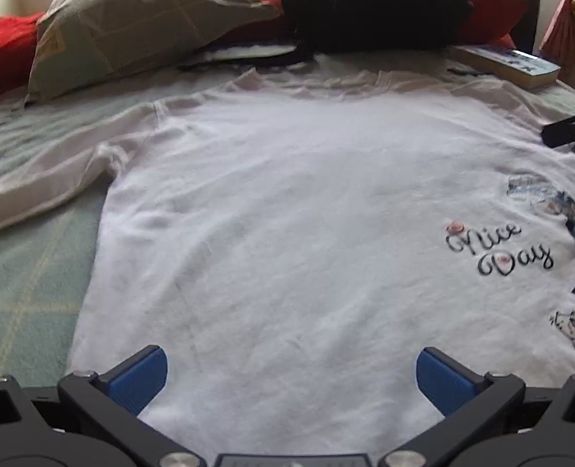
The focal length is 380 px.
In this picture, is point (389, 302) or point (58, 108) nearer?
point (389, 302)

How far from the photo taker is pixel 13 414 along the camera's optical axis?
0.232ft

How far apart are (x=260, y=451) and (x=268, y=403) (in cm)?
2.1

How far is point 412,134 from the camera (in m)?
0.334

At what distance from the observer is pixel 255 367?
15.8 cm

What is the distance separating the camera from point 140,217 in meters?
0.240

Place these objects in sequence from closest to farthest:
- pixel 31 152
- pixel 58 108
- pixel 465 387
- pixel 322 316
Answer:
pixel 465 387, pixel 322 316, pixel 31 152, pixel 58 108

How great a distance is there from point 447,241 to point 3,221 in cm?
32.1

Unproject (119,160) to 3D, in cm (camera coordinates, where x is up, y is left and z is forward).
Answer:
(6.1, 13.8, 29.1)

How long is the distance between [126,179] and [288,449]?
0.751ft

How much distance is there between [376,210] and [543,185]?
16.7 centimetres

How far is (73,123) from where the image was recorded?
406 millimetres

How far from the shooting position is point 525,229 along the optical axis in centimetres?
23.2

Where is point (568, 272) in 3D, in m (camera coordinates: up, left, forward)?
(-0.022, -0.184, 0.202)

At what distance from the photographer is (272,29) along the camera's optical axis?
0.632m

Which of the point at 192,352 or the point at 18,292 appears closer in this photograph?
the point at 192,352

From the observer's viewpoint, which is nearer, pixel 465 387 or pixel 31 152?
pixel 465 387

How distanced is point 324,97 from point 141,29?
35.7 centimetres

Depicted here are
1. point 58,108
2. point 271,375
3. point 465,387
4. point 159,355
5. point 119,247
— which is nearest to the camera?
point 465,387

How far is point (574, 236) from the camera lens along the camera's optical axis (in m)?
0.224

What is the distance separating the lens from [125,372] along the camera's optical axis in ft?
0.342

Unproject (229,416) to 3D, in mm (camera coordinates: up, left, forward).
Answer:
(-73, 24, 141)

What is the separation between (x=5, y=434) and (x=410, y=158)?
308 mm
